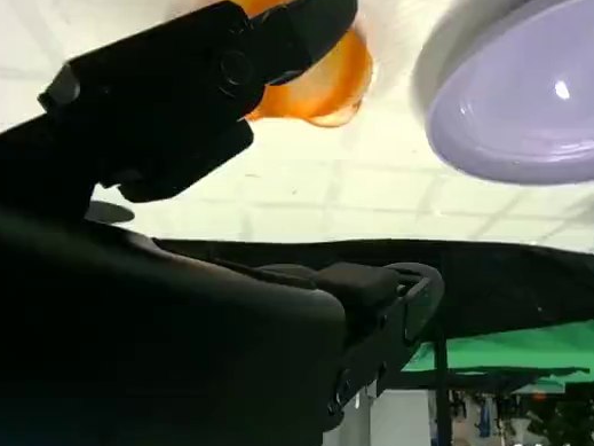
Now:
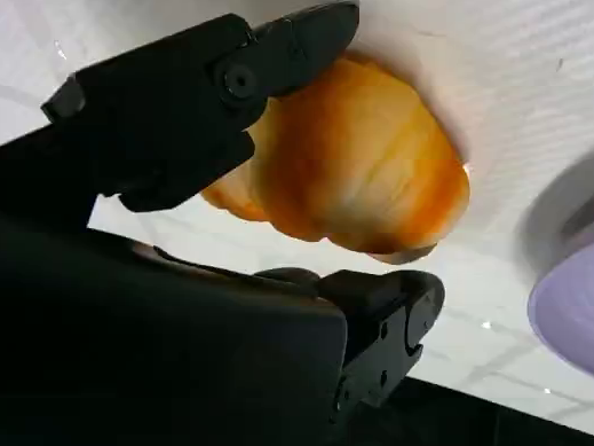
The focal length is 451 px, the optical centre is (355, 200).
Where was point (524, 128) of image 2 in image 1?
[394, 16]
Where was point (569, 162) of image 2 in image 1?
[426, 32]
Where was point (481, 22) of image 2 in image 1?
out of view
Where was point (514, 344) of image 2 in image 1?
[432, 180]
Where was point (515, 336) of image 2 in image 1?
[432, 173]
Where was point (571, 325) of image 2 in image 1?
[459, 145]
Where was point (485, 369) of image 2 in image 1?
[418, 210]
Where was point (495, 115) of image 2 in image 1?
[374, 11]
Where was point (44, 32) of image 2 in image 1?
[33, 16]
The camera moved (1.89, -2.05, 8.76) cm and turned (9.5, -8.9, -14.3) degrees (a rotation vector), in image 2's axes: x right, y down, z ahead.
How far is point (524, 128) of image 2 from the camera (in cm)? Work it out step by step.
Match in image 1: (394, 16)
Lens distortion: small
Corrected for the turn = (394, 16) rotated by (-9.5, 8.9, 14.3) degrees = (497, 117)
Shift in x = 497 − 524 = -27 px
Pixels from centre = 497 − 355 = 142 px
Depth = (focal length × move right − pixels from centre × move ahead) / shift = (451 × 1.89 − 142 × 8.76) / (-27) = (852.39 − 1243.92) / (-27) = -391.53 / (-27) = 14.5 cm
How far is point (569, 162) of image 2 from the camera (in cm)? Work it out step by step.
Match in image 1: (426, 32)
Lens distortion: small
Corrected for the turn = (426, 32) rotated by (-9.5, 8.9, 14.3) degrees = (526, 138)
Shift in x = 526 − 569 = -43 px
Pixels from centre = 526 − 355 = 171 px
Depth = (focal length × move right − pixels from centre × move ahead) / shift = (451 × 1.89 − 171 × 8.76) / (-43) = (852.39 − 1497.96) / (-43) = -645.57 / (-43) = 15.0 cm
